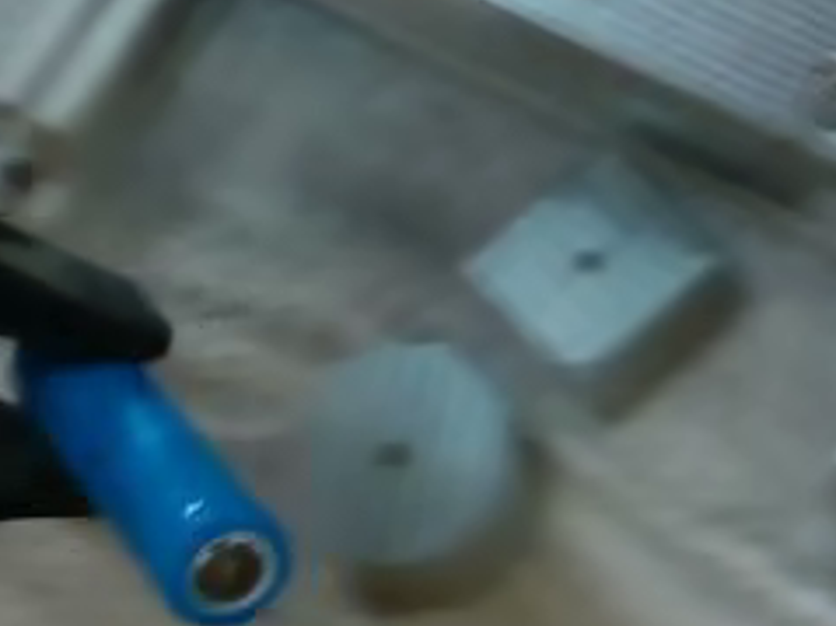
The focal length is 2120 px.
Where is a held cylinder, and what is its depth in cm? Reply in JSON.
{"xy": [159, 491], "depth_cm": 29.4}
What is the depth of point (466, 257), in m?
0.473
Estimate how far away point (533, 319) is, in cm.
43.4
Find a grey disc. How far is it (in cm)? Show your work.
Location: (411, 470)
Edges: (412, 344), (436, 602)
Apparent size = sqrt((436 - 412)**2 + (602 - 344)**2) = 259 px
Physical size ~ 5.4 cm
Distance = focal length * physical size / apparent size = 2120 * 5.4 / 259 = 44.2 cm
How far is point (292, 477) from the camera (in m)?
0.465
